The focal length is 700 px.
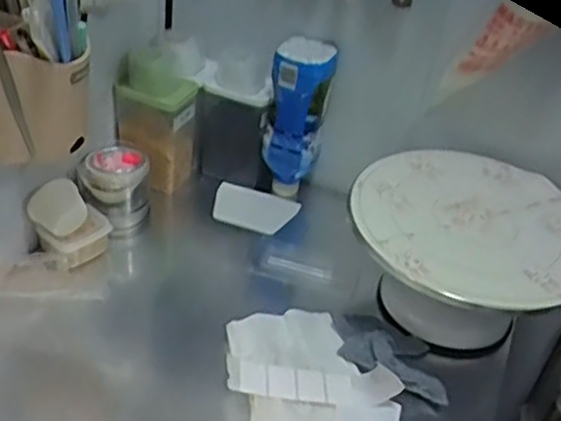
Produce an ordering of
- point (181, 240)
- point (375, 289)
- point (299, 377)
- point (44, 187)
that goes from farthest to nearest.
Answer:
point (181, 240)
point (375, 289)
point (44, 187)
point (299, 377)

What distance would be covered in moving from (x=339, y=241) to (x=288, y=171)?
15.6 cm

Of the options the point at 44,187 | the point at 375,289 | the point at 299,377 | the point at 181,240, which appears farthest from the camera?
the point at 181,240

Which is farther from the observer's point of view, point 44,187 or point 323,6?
point 323,6

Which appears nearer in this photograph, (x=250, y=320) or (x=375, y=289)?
(x=250, y=320)

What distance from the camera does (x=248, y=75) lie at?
1093 millimetres

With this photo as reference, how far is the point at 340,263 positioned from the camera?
1.149 m

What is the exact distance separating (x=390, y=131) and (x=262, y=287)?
335 millimetres

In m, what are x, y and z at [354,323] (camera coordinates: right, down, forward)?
(0.090, 0.138, 0.861)

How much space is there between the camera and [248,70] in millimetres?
1091

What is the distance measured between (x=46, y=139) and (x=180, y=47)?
0.438 m

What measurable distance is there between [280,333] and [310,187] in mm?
388

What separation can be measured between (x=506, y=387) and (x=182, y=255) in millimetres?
559

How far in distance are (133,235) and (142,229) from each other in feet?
0.055

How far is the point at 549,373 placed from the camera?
1093 mm

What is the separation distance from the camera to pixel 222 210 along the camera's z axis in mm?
1088

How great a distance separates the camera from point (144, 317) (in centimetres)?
133.8

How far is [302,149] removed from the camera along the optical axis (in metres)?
1.050

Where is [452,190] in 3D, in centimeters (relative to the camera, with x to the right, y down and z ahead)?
(22.3, -2.6, 92.0)

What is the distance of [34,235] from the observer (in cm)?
91.6

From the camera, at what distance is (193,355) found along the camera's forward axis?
133.4 centimetres

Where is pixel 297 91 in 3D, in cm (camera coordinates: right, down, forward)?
(2.5, -17.0, 100.7)

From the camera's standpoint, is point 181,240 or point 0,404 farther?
point 181,240
